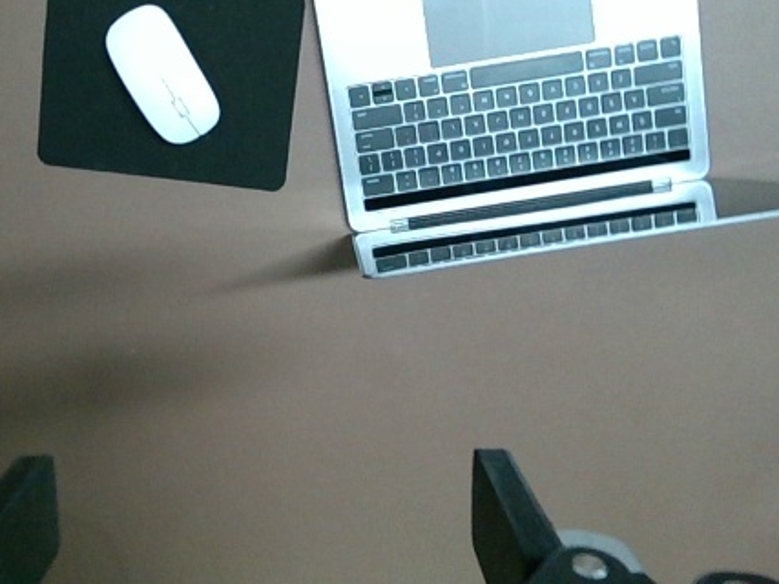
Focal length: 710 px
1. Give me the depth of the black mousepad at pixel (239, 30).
about 57.1 centimetres
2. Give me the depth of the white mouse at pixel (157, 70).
about 55.3 centimetres
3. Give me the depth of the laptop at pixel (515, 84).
about 56.9 centimetres
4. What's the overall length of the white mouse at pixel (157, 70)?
about 11.2 centimetres
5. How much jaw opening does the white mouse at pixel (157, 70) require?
about 5.7 centimetres
